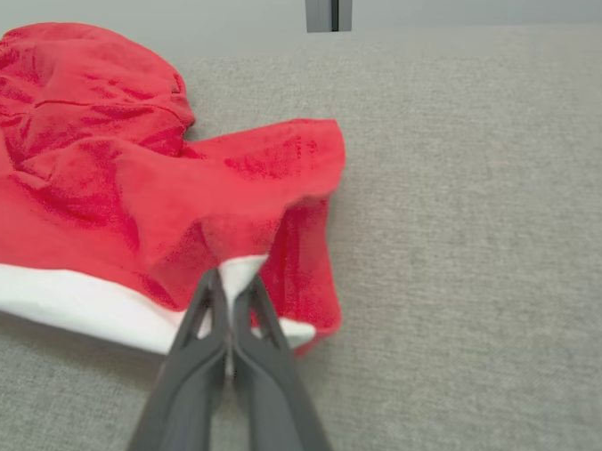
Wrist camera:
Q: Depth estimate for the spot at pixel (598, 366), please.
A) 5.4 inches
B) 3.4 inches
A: A
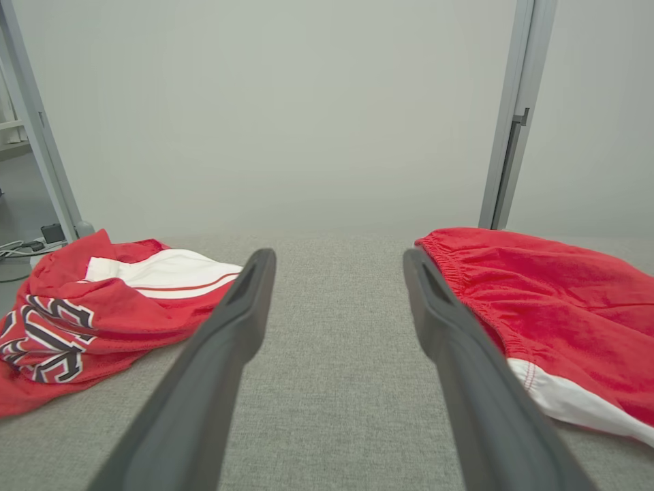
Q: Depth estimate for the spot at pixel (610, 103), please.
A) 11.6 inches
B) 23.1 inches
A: B
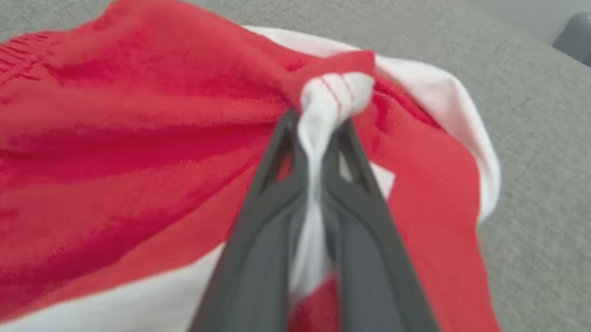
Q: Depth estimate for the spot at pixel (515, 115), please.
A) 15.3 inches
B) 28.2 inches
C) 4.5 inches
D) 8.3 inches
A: D
